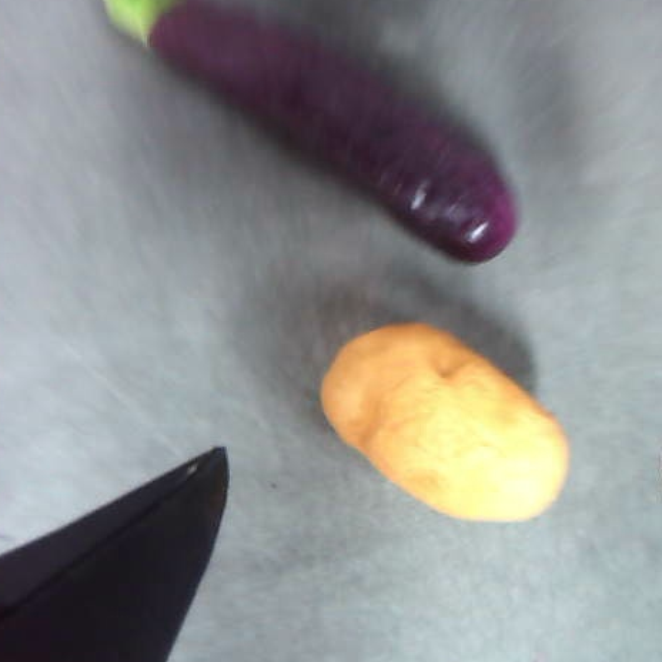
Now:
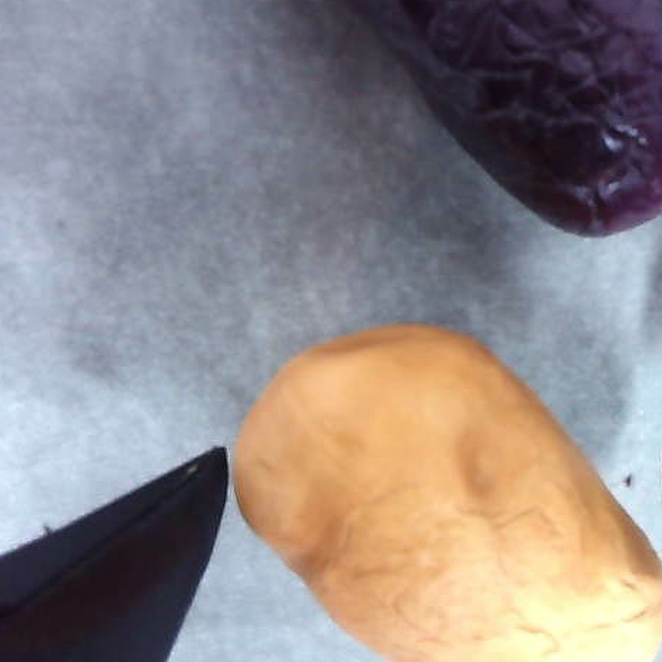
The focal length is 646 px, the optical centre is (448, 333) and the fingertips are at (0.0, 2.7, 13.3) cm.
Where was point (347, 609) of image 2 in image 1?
[390, 451]
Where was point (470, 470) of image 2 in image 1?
[437, 366]
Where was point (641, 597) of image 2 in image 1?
[541, 425]
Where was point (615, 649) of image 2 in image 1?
[533, 454]
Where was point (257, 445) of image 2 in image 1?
[334, 379]
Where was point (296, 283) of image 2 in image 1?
[335, 324]
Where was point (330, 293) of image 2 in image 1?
[353, 326]
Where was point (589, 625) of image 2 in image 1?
[516, 440]
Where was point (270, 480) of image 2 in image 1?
[343, 393]
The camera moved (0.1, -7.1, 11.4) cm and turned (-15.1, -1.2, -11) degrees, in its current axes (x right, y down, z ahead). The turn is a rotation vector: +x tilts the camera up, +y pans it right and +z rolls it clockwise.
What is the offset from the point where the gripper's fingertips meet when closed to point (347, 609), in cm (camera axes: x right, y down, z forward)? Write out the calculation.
In image 1: (390, 451)
Lens distortion: small
With the camera's turn undone = (390, 451) rotated by (15.1, 1.2, 11) degrees = (399, 269)
Shift in y = 269 - 609 = -340 px
Pixels from centre = 269 - 333 = -64 px
Depth = (focal length * move down - pixels from centre * move ahead) / shift = (646 * (-7.1) - (-64) * 11.4) / (-340) = (-4586.6 - (-729.6)) / (-340) = -3857 / (-340) = 11.3 cm
Right of the camera = (x - centre x) * depth / focal length = (347 - 448) * 11.3 / 646 = -1.8 cm
Down from the camera = (y - centre y) * depth / focal length = (609 - 333) * 11.3 / 646 = 4.8 cm
From the fingertips = (right, down, depth) - fingertips = (-1.8, 4.8, 11.3) - (0.0, 2.7, 13.3) = (-1.8, 2.1, -2.0) cm
Between the fingers? maybe
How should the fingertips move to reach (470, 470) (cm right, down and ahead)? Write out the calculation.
In image 1: (437, 366)
Lens distortion: small
With the camera's turn undone = (437, 366) rotated by (15.1, 1.2, 11) degrees = (461, 193)
Shift in y = 193 - 470 = -277 px
Pixels from centre = 193 - 333 = -140 px
Depth = (focal length * move down - pixels from centre * move ahead) / shift = (646 * (-7.1) - (-140) * 11.4) / (-277) = (-4586.6 - (-1596)) / (-277) = -2990.6 / (-277) = 10.8 cm
Right of the camera = (x - centre x) * depth / focal length = (470 - 448) * 10.8 / 646 = 0.4 cm
Down from the camera = (y - centre y) * depth / focal length = (470 - 333) * 10.8 / 646 = 2.3 cm
From the fingertips = (right, down, depth) - fingertips = (0.4, 2.3, 10.8) - (0.0, 2.7, 13.3) = (0.4, -0.4, -2.5) cm
Between the fingers? maybe
